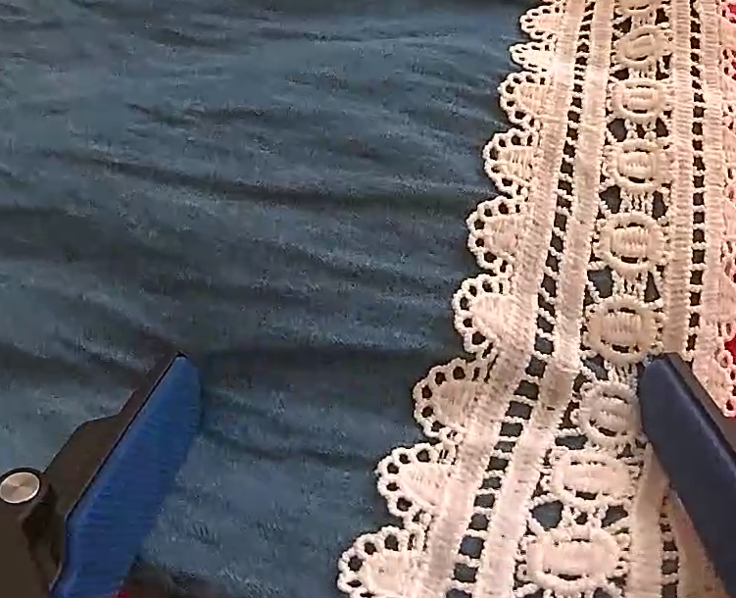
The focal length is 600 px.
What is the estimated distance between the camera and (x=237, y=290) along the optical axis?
0.118 metres

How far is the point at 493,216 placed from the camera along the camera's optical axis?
0.397 feet

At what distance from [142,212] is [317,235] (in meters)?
0.040

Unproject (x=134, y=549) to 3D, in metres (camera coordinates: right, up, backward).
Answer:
(-0.037, -0.040, -0.084)

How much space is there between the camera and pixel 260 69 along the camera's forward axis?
14.6 centimetres

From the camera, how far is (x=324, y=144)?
132 mm

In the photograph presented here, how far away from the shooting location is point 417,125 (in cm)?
13.3

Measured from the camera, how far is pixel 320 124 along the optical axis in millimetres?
135

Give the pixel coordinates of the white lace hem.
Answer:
(622, 244)

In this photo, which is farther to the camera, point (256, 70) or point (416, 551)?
point (256, 70)

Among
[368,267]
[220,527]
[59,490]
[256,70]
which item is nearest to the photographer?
[59,490]

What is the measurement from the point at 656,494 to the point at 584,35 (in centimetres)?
11.9

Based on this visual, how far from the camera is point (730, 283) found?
10.6 cm

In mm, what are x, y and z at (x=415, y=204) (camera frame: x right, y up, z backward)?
(10, 20, -124)

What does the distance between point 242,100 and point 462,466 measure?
9.8 centimetres

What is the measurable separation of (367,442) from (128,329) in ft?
0.172

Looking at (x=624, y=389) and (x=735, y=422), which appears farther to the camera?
(x=624, y=389)

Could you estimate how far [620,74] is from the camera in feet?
0.439
